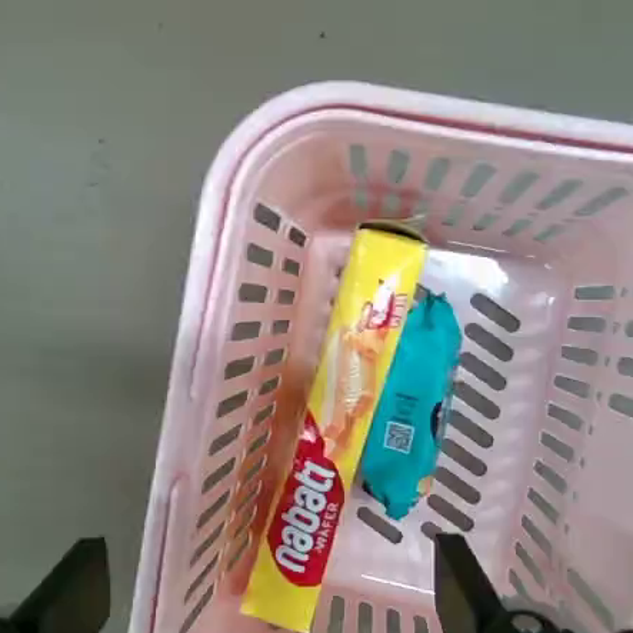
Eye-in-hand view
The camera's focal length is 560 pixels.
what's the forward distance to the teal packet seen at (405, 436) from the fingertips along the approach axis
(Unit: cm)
14.2cm.
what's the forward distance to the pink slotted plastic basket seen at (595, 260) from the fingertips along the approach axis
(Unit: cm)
13.4cm.
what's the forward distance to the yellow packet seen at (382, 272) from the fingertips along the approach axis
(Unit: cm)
10.0cm.
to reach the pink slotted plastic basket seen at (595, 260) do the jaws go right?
Yep.
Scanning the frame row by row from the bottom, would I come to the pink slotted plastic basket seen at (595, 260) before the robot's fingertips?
Nope.
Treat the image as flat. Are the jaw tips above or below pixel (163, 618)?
Above.
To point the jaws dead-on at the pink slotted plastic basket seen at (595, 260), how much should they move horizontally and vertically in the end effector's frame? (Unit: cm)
Right by 15.4cm; up by 8.3cm.
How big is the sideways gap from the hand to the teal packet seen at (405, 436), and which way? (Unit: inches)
Right by 2.4in.
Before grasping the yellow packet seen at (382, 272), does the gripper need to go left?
Nope.
